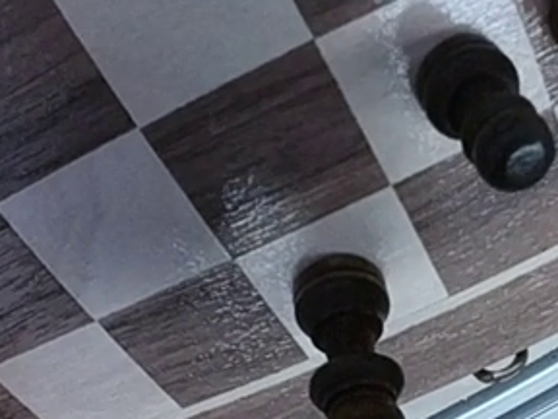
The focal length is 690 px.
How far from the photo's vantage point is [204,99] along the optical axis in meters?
0.104

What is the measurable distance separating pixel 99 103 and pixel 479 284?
0.078m

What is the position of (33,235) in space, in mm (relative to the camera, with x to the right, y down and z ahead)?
(-43, 5, 116)

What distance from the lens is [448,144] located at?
11.1 centimetres

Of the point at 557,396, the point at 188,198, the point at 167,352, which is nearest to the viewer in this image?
the point at 188,198

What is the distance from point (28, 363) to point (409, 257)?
0.263 ft

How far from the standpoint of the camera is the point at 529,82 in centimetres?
10.5

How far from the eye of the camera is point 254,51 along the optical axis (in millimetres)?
100

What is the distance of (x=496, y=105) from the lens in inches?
3.33

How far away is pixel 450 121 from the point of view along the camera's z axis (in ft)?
0.316

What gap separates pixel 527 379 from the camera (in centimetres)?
18.4

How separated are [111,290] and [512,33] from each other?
0.272 feet

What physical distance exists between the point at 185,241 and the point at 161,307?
1.6 cm

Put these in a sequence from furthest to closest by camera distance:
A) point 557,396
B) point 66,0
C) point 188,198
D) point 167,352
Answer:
point 557,396 → point 167,352 → point 188,198 → point 66,0

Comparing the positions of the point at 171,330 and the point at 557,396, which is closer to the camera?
the point at 171,330

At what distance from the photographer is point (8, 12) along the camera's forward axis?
9.4cm

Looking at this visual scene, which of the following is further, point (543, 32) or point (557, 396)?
point (557, 396)

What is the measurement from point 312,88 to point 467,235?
4.2cm

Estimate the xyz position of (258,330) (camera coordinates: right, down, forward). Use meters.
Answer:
(-0.004, 0.023, 0.132)

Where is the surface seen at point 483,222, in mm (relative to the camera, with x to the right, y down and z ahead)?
(37, 3, 121)

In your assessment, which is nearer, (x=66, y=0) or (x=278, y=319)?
(x=66, y=0)

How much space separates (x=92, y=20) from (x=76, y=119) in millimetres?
17

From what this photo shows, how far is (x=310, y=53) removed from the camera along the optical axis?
0.101 meters
